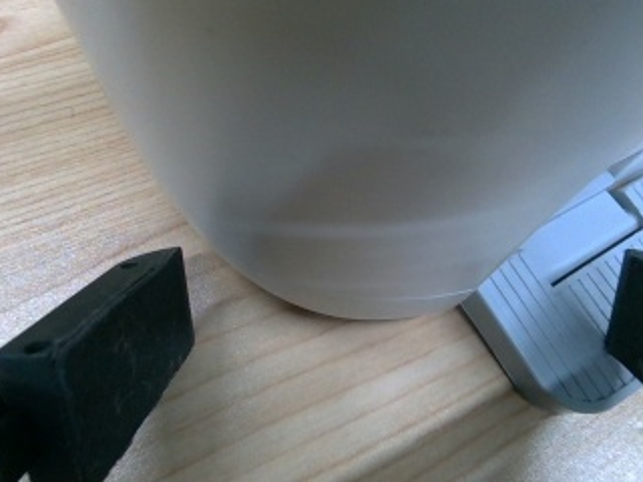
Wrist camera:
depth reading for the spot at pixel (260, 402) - 3.7 inches
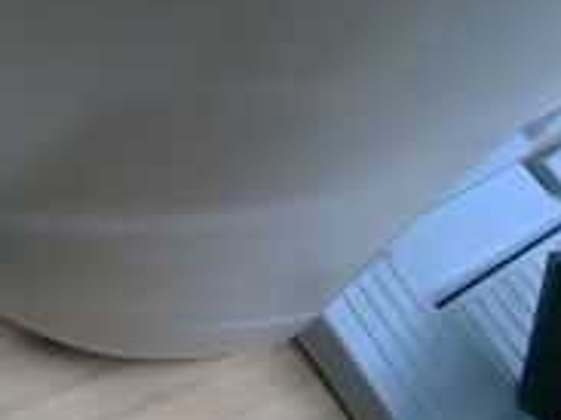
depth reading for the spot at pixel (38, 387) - 3.7 inches
